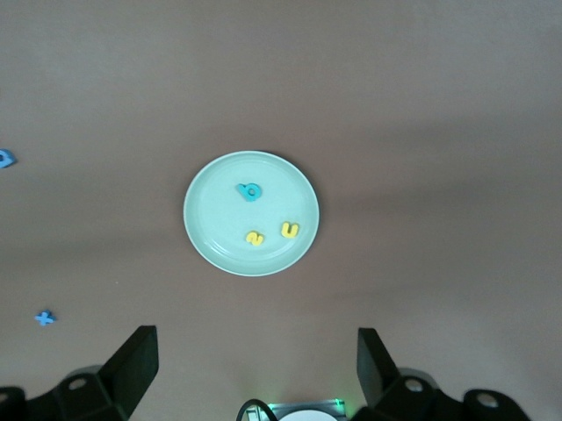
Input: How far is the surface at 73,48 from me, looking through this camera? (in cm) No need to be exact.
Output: 44 cm.
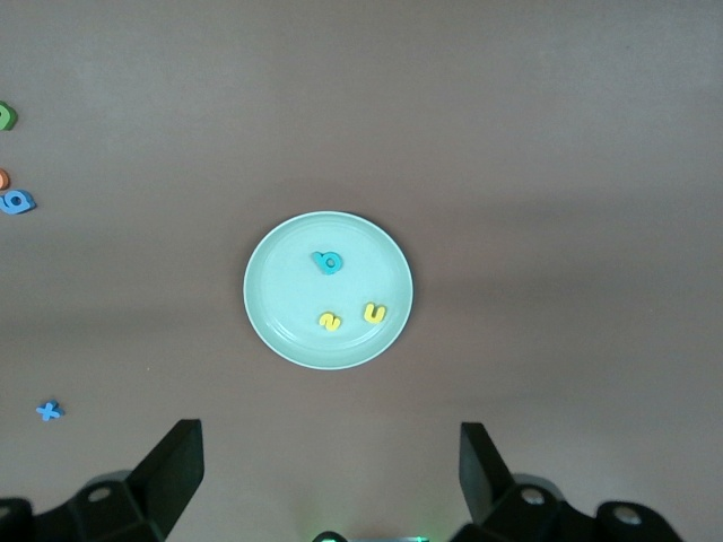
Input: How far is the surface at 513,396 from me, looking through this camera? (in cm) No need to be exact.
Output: 59 cm.
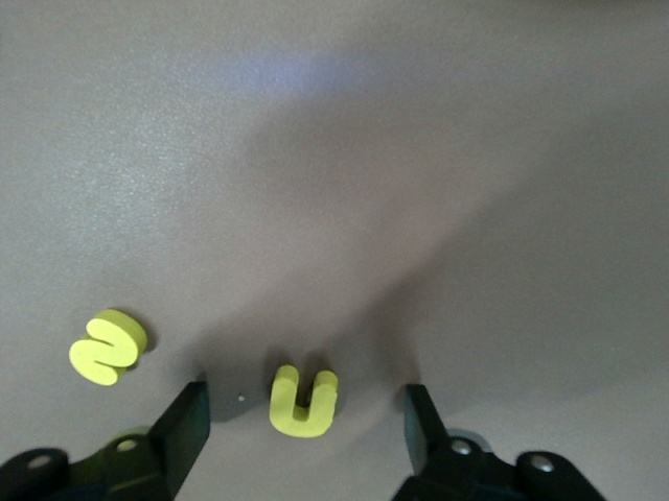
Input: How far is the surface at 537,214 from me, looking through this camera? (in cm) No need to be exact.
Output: 13 cm.
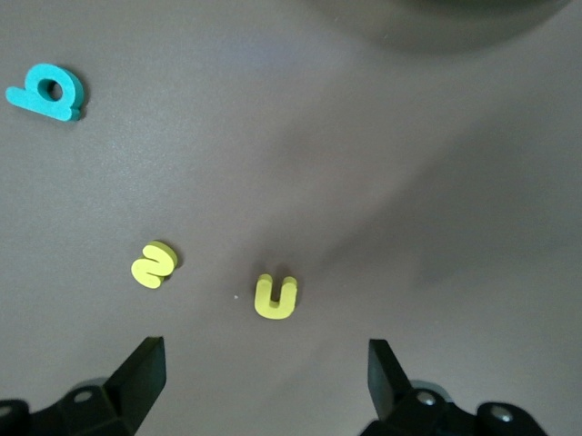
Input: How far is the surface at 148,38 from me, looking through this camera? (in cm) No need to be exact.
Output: 17 cm.
